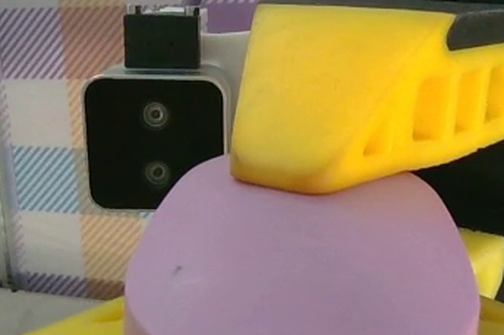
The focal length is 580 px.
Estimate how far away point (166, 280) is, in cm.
6.1
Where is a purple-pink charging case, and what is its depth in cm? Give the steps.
Position in the image: (298, 324)
Endpoints: (126, 306), (478, 306)
Size in the image = 478 - 126 = 352 px
Physical size ~ 3.7 cm
Depth = focal length * physical size / size in the image = 580 * 3.7 / 352 = 6.1 cm
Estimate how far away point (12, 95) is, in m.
0.731
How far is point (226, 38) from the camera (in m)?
0.174
